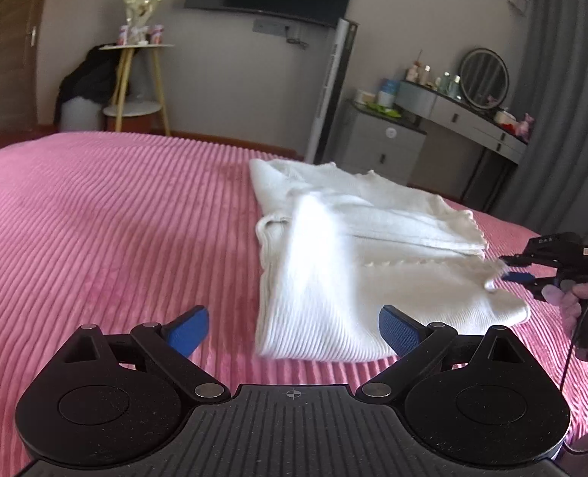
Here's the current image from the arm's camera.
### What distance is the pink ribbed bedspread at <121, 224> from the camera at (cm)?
roughly 30.0 centimeters

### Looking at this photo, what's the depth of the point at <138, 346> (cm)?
roughly 7.9 centimeters

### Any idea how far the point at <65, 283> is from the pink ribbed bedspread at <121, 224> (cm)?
roughly 10.7 centimeters

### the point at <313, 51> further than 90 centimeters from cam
yes

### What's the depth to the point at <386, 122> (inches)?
roughly 51.4 inches

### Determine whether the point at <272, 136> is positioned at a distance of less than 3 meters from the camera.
yes

